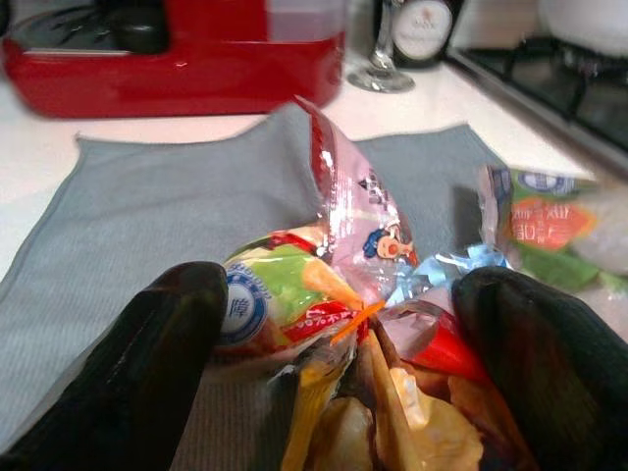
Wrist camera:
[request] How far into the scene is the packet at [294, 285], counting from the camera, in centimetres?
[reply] Approximately 9.9 cm
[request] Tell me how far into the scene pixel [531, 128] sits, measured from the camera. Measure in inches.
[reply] Approximately 11.7 in
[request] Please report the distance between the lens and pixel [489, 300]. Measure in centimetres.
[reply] Approximately 8.9 cm
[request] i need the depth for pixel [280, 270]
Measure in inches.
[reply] Approximately 4.0 in
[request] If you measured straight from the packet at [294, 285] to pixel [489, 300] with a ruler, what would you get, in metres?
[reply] Approximately 0.045 m
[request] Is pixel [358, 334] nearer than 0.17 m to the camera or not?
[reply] Yes
